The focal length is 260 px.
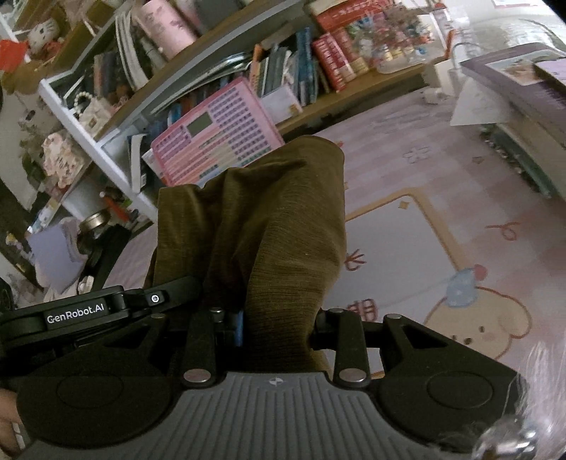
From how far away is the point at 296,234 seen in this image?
0.417 feet

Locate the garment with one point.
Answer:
[268,219]

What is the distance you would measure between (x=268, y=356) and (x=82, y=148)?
0.872m

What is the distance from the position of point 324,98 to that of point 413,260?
0.501m

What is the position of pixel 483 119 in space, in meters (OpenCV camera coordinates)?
(0.251, -0.139, 0.219)

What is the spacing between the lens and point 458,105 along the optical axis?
0.267 metres

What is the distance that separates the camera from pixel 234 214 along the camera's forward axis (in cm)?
16.0

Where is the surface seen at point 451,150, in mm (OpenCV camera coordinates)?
(241, -116, 288)

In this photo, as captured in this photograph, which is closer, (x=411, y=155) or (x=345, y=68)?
(x=411, y=155)

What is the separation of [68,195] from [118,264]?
434 millimetres

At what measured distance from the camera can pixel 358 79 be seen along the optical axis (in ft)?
1.830

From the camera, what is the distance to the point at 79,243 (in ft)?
2.318

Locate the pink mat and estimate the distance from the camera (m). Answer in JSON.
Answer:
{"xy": [442, 184], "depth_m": 0.262}

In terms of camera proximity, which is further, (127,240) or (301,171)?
(127,240)

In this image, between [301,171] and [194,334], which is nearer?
[194,334]

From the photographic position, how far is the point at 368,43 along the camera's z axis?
0.442 m

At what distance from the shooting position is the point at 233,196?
16.9 cm

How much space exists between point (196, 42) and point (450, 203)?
56.1cm

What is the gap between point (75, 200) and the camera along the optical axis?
878 mm
